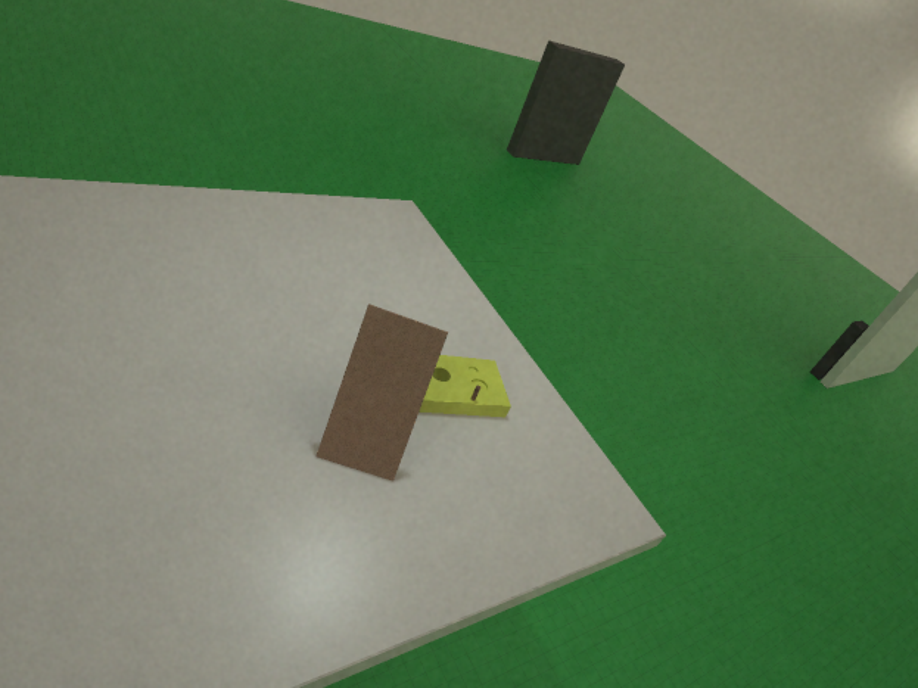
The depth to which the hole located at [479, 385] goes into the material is 4 mm.
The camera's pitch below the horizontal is 37 deg.
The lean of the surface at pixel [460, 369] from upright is 89 deg.
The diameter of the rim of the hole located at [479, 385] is 27 mm.
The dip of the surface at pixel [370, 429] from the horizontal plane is 65 deg.
